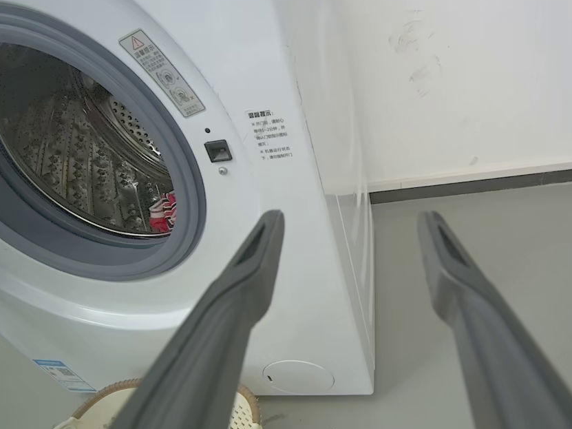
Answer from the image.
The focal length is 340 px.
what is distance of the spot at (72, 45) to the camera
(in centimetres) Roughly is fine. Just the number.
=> 32
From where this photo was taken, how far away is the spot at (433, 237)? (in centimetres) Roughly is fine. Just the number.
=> 10
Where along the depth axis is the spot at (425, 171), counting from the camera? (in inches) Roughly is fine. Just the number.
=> 37
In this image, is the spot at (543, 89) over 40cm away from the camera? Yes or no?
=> yes
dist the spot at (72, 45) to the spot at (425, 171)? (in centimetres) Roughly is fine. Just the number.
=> 84
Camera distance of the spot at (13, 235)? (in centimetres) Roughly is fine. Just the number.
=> 51
